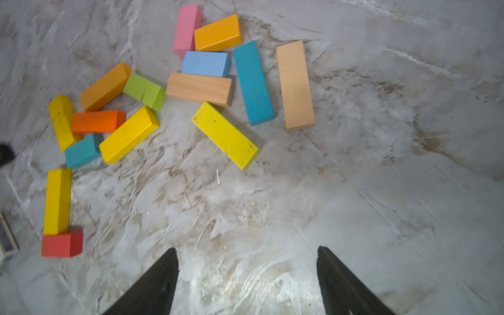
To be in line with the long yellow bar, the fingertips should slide 288 mm left.
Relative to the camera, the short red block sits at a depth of 251 mm.
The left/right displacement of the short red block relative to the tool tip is 267 mm left.
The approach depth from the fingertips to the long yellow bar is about 145 mm.
